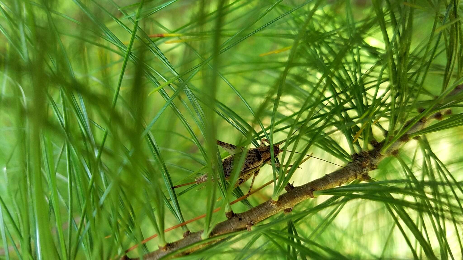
[request] In terms of depth, which comes first from the camera: the brown mottled insect or the pine twig?
1: the brown mottled insect
2: the pine twig
[reply] 2
[request] Need to know how long the brown mottled insect is before moving on.
1: 35 mm
2: 8 mm
3: 17 mm
[reply] 1
[request] Distance from the brown mottled insect located at x=248, y=164 to the pine twig located at x=294, y=196? Report lengths in mm.
[reply] 26 mm
